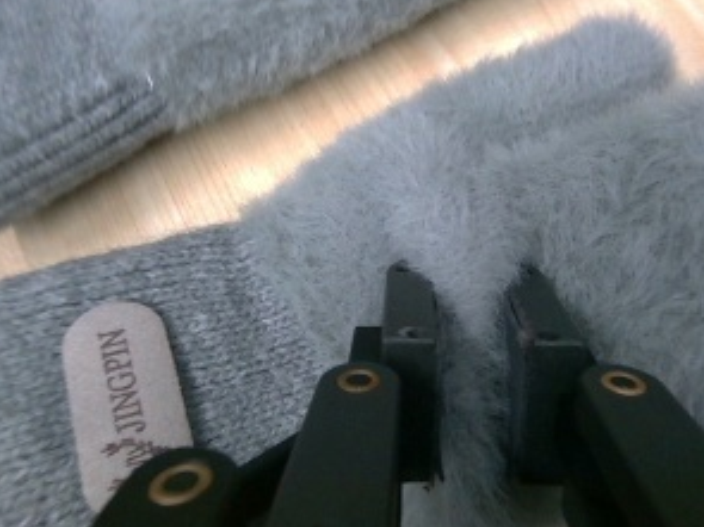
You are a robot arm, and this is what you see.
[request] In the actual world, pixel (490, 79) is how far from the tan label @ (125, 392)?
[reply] 11.1 cm
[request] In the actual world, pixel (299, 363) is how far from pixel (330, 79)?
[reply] 8.2 cm
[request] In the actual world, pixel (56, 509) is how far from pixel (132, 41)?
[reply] 10.6 cm
